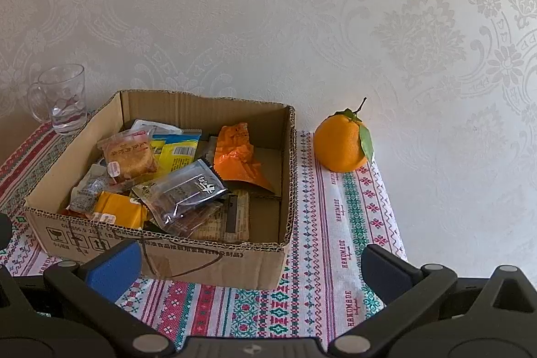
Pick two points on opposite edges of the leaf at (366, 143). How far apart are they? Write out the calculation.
True size ≈ 5.0 cm
Edge pixels: (363, 125), (369, 161)
Size in pixels = √((369 - 363)² + (161 - 125)²) = 36 px
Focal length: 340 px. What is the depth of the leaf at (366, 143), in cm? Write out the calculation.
Depth = focal length × true size / size in pixels = 340 × 5.0 / 36 = 47.2 cm
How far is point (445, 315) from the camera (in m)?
0.078
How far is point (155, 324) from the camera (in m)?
0.270
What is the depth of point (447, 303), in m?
0.077
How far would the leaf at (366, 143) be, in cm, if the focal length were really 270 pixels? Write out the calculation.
Depth = focal length × true size / size in pixels = 270 × 5.0 / 36 = 37.5 cm
